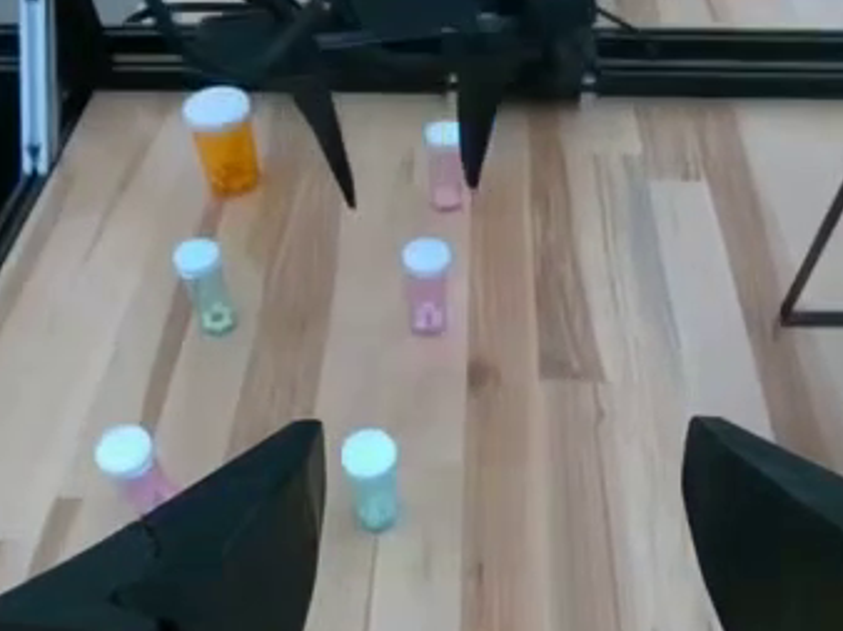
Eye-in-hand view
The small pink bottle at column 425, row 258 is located 36 cm from the end effector's fingertips.
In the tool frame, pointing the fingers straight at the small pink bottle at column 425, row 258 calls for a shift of 2 cm left and 8 cm down.
